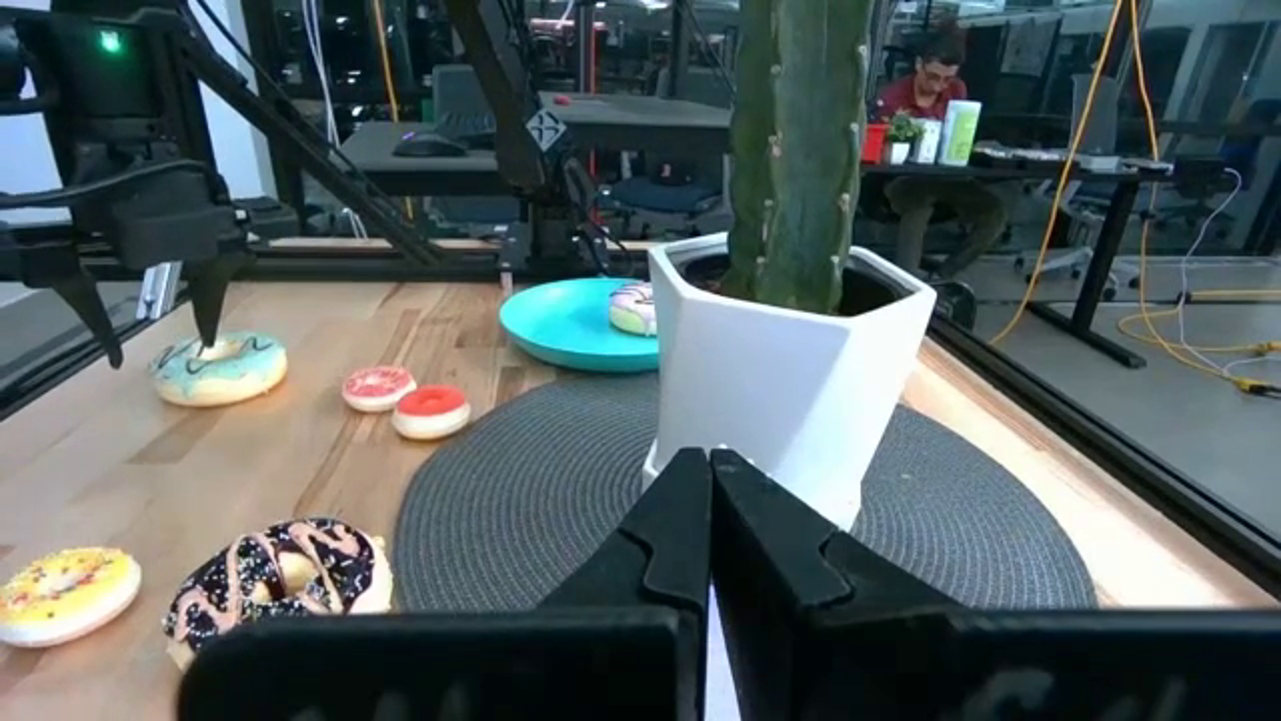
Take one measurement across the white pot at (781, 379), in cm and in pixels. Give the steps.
True size: about 11.8 cm
Edges: (661, 347), (898, 398)
Apparent size = sqrt((898 - 661)^2 + (398 - 347)^2) = 242 px
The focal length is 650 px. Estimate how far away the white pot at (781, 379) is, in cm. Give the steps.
Depth = focal length * true size / apparent size = 650 * 11.8 / 242 = 31.7 cm
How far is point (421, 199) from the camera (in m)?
1.130
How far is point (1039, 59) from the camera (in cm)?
302.6
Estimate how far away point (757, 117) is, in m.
0.277
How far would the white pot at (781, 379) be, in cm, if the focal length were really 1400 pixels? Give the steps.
Depth = focal length * true size / apparent size = 1400 * 11.8 / 242 = 68.3 cm
